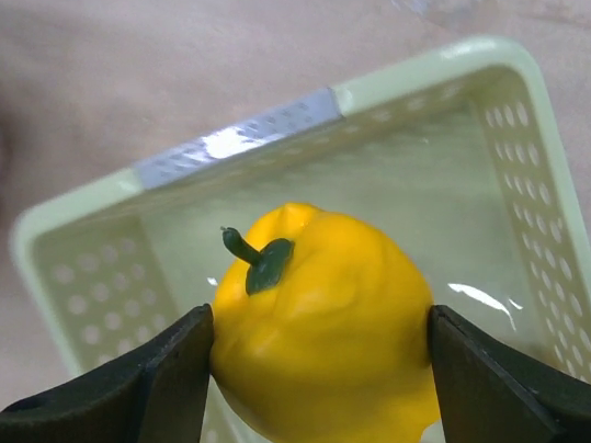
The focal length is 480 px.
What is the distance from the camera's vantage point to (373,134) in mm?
233

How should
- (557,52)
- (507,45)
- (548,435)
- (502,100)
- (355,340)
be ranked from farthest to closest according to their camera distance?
(557,52)
(502,100)
(507,45)
(355,340)
(548,435)

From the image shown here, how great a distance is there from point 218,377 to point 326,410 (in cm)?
3.0

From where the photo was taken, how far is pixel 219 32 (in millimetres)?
250

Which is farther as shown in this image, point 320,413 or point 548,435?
point 320,413

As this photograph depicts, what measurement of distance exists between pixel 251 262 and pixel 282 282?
0.011 meters

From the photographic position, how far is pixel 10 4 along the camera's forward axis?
0.890ft

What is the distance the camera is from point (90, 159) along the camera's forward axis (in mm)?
279

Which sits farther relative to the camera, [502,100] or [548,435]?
[502,100]

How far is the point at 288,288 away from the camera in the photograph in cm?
12.1

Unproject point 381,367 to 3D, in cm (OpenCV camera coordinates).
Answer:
(2.3, 4.0, 12.7)

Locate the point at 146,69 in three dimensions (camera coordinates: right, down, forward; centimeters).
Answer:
(-7.9, -8.1, 26.2)

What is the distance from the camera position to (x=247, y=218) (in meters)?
0.264

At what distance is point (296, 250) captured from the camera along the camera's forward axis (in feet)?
0.421

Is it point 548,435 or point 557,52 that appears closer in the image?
point 548,435

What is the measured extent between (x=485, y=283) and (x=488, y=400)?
167mm

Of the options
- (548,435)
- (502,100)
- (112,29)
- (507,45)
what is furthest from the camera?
(112,29)

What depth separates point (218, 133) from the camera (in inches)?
6.82

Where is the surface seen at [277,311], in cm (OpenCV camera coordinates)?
(-0.4, 2.3, 12.0)

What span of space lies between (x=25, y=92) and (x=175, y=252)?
12.3 centimetres

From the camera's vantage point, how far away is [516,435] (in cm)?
7.4

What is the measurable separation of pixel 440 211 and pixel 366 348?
136 mm

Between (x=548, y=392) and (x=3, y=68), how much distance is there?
1.022 feet
